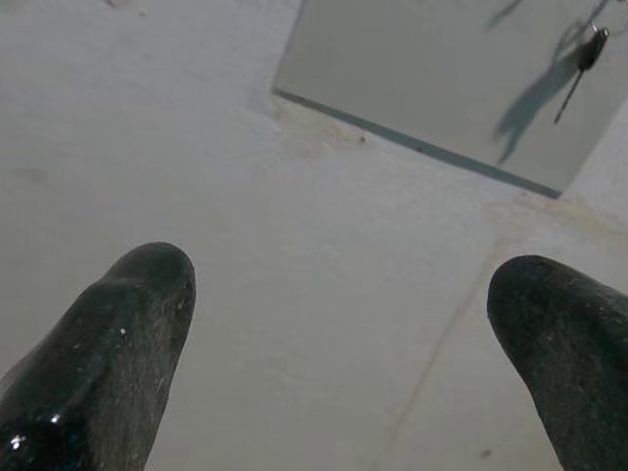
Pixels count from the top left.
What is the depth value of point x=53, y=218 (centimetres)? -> Roughly 48.5 cm.
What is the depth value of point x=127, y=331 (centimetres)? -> Roughly 6.9 cm.
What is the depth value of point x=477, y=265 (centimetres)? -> Roughly 51.5 cm.
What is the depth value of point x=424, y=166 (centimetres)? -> Roughly 46.0 cm.
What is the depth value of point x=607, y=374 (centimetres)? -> Roughly 6.8 cm.
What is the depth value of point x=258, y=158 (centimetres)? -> Roughly 45.5 cm.
